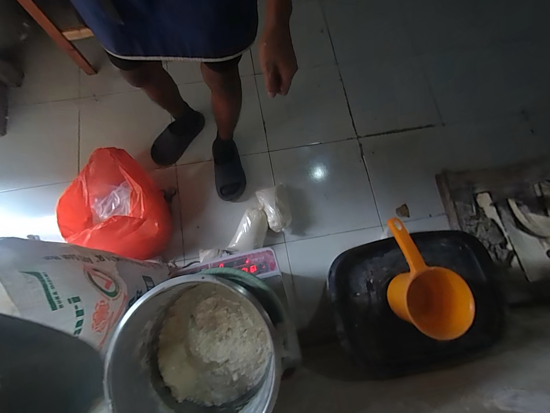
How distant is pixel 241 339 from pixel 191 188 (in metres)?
0.71

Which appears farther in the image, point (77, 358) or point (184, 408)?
point (184, 408)

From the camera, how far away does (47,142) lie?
1333 mm

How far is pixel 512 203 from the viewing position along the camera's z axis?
89.6cm

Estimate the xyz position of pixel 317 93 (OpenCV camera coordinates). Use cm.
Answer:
(20.0, -53.4, 124.7)

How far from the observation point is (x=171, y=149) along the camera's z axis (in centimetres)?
102.4

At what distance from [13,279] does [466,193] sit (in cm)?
130.3

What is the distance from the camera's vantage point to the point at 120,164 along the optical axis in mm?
955

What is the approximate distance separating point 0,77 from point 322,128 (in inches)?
56.80

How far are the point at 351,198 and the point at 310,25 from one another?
84.5cm

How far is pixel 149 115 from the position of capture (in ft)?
4.01

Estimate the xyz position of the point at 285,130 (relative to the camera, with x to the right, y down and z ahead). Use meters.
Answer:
(0.053, -0.363, 1.271)

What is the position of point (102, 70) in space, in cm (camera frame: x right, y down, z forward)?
(-79.0, -62.3, 121.1)

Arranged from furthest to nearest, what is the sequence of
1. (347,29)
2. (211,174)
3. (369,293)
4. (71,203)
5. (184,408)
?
(347,29), (211,174), (71,203), (369,293), (184,408)

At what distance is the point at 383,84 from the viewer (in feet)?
5.88

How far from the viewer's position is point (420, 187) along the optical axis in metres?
1.13

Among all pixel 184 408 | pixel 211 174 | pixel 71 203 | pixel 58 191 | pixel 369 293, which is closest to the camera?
pixel 184 408

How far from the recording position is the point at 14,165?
1205 millimetres

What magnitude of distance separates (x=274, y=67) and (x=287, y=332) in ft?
1.78

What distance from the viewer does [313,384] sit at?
2.183 feet

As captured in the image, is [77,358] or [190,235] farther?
[190,235]

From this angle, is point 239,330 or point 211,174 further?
point 211,174

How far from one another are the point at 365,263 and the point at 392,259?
7.2 centimetres
